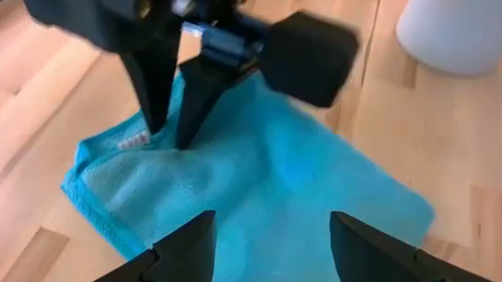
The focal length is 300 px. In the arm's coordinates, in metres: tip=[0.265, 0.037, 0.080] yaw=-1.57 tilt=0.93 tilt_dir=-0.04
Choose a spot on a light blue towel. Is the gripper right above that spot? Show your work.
Light blue towel: at (265, 169)
Spot straight below the gripper: (258, 275)
Offset right in the image ≈ 0.006 m
Offset up in the image ≈ 0.070 m
Image right, in the arm's axes = (cos(yaw), sin(yaw)) = (cos(-1.57), sin(-1.57)) = (0.001, -1.000)
Image up, in the arm's axes = (-sin(yaw), cos(yaw)) = (1.000, 0.001)
Move = offset right × image right + offset up × image up = 0.006 × (0.001, -1.000) + 0.070 × (1.000, 0.001) = (0.070, -0.006) m
Target = tip + move = (0.265, 0.037) + (0.070, -0.006) = (0.335, 0.031) m
Distance to move = √(0.070² + (-0.006)²) = 0.070 m
Lined up (within 0.02 m)? 0.070 ≥ 0.02, so no
